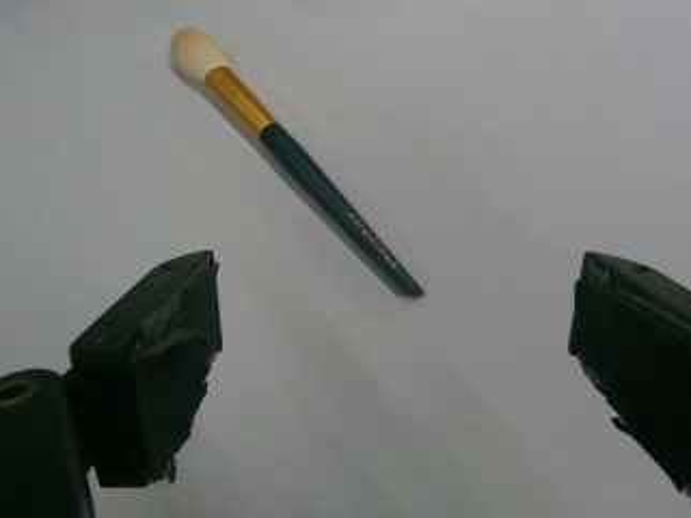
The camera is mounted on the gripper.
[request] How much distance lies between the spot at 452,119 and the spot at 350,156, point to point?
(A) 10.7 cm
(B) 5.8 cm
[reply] B
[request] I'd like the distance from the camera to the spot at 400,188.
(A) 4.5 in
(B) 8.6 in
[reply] B
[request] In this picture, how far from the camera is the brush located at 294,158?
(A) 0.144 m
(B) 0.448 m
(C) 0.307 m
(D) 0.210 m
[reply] D
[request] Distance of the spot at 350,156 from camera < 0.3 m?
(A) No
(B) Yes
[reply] B
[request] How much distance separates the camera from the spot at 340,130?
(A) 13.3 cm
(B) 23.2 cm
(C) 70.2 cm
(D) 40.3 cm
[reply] B
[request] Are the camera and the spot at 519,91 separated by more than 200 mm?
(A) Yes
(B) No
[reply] A
